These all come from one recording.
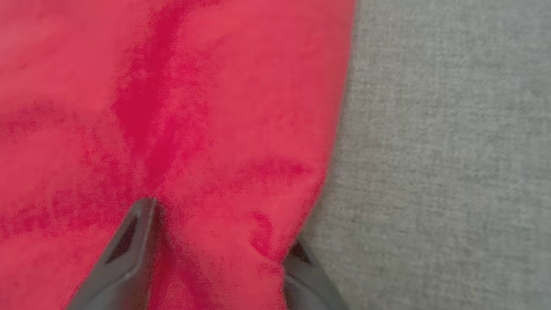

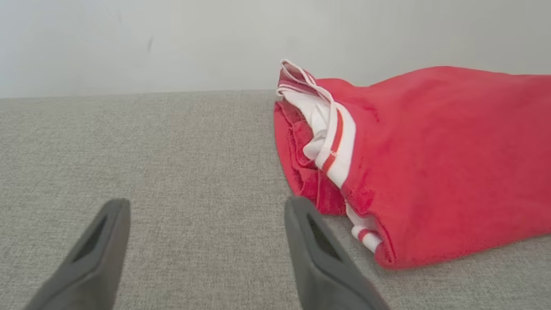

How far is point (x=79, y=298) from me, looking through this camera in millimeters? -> 71 millimeters
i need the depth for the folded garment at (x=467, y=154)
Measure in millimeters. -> 218 millimeters
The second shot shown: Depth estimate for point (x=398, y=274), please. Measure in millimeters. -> 178 millimeters
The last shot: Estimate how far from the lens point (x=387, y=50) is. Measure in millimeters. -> 492 millimeters
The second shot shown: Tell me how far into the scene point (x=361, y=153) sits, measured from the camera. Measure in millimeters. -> 199 millimeters
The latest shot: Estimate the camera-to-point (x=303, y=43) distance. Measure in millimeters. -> 480 millimeters
